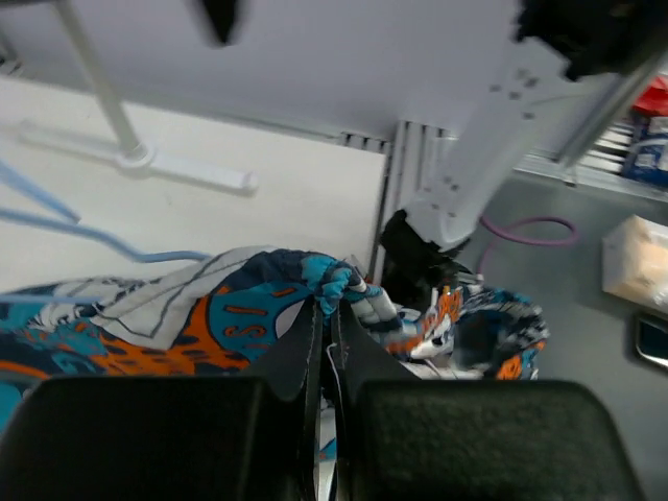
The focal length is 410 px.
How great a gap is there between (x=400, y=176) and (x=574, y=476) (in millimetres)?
642

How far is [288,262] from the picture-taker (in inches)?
5.88

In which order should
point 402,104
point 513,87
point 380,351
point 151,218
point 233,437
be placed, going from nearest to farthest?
1. point 233,437
2. point 380,351
3. point 513,87
4. point 151,218
5. point 402,104

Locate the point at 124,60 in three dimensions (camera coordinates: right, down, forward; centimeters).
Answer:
(-37.0, -34.1, 70.7)

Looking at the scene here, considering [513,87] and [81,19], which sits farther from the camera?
[81,19]

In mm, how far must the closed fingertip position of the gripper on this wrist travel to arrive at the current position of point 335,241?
433

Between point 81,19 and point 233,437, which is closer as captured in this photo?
point 233,437

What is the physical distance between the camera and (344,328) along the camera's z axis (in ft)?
0.356

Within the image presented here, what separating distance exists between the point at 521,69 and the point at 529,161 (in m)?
0.448

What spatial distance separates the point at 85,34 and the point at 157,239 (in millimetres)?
249

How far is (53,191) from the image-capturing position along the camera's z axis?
57.5 cm

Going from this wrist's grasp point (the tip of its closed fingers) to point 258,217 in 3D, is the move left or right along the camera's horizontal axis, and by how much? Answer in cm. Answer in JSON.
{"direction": "left", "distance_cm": 10.9}

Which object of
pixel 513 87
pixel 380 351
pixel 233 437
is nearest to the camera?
pixel 233 437

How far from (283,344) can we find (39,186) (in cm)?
64.3

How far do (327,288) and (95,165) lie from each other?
61.2cm

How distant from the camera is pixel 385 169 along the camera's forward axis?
2.197ft

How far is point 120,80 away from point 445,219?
658mm

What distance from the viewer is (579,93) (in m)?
0.275

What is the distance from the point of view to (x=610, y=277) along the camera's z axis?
0.574 meters

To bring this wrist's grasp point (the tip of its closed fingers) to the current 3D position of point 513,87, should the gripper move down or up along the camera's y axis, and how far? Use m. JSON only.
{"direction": "up", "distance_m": 0.144}

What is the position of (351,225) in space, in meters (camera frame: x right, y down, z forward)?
(0.023, -0.041, 0.597)

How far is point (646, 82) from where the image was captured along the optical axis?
550 millimetres

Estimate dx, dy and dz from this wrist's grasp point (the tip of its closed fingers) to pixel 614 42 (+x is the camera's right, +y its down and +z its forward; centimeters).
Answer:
(17.1, -14.8, 9.5)

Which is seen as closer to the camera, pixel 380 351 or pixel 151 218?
pixel 380 351

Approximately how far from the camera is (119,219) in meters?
0.563

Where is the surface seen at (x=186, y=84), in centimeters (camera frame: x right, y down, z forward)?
(-26.9, -30.7, 72.8)

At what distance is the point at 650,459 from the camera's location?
473 millimetres
